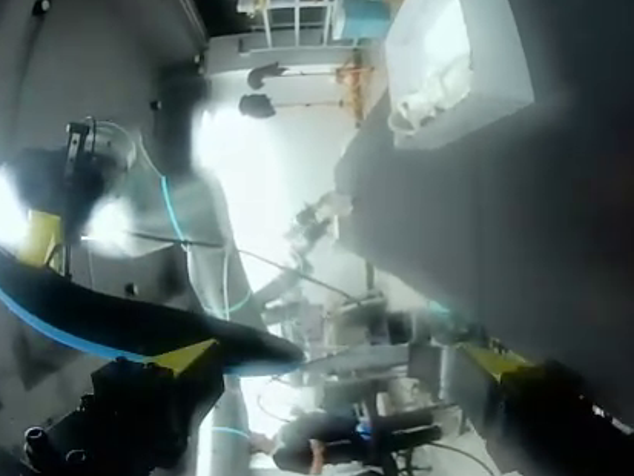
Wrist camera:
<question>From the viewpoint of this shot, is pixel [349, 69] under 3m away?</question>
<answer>nope</answer>
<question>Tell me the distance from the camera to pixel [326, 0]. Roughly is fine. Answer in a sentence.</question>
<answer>It's roughly 3.2m from the lens.</answer>
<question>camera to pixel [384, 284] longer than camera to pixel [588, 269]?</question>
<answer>yep</answer>
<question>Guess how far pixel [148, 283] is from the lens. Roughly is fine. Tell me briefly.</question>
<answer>Approximately 4.1m.</answer>
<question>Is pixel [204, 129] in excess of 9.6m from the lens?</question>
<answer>nope</answer>
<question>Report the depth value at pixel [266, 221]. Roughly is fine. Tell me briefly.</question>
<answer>4.7m.</answer>
